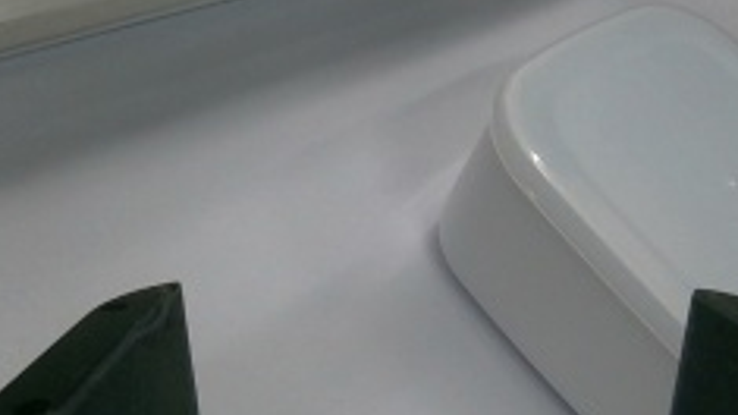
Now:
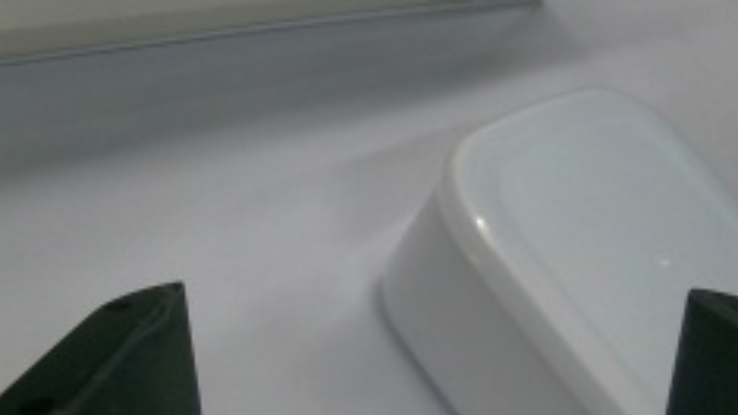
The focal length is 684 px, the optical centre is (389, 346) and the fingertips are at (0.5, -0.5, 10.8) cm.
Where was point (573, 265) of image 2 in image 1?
[635, 194]
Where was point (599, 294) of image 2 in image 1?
[664, 222]
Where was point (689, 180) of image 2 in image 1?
out of view
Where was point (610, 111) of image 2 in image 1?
[667, 28]
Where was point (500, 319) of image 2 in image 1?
[562, 255]
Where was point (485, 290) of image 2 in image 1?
[545, 227]
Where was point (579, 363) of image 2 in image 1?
[647, 294]
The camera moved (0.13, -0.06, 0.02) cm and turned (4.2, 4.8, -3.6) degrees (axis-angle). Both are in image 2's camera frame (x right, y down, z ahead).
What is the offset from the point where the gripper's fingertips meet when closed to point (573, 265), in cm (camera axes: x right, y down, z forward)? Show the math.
In image 1: (635, 194)
Lens distortion: small
Without the rotation = (635, 194) rotated by (-4.2, -4.8, 3.6) degrees = (577, 262)
Shift in x = 577 − 573 = 4 px, too small to triangulate
Depth ≈ 18.1 cm
Right of the camera = (x − centre x) × depth / focal length = (573 − 389) × 18.1 / 684 = 4.9 cm
Down from the camera = (y − centre y) × depth / focal length = (265 − 346) × 18.1 / 684 = -2.1 cm
From the fingertips = (right, down, depth) − fingertips = (4.9, -2.1, 18.1) − (0.5, -0.5, 10.8) = (4.4, -1.6, 7.3) cm
Would the fingertips close on that exact spot? no
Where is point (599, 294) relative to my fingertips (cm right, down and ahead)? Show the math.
In image 1: (664, 222)
Lens distortion: small
Without the rotation = (664, 222) rotated by (-4.2, -4.8, 3.6) degrees = (603, 291)
Shift in x = 603 − 599 = 4 px, too small to triangulate
Depth ≈ 18.0 cm
Right of the camera = (x − centre x) × depth / focal length = (599 − 389) × 18.0 / 684 = 5.5 cm
Down from the camera = (y − centre y) × depth / focal length = (294 − 346) × 18.0 / 684 = -1.4 cm
From the fingertips = (right, down, depth) − fingertips = (5.5, -1.4, 18.0) − (0.5, -0.5, 10.8) = (5.0, -0.9, 7.2) cm
Would the fingertips close on that exact spot? no
